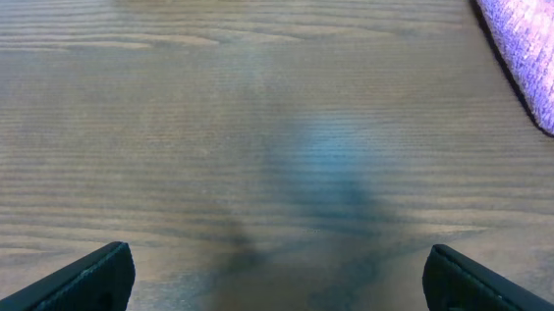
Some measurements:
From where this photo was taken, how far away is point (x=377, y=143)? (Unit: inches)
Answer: Estimated at 9.1 inches.
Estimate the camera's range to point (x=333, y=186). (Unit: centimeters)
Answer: 21.3 centimeters, roughly.
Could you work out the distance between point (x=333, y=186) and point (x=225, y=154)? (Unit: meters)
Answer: Around 0.079 meters.
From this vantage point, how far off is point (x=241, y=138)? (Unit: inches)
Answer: 9.2 inches or so.
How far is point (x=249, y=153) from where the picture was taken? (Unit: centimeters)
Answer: 22.7 centimeters from the camera.
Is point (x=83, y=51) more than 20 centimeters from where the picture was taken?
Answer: yes
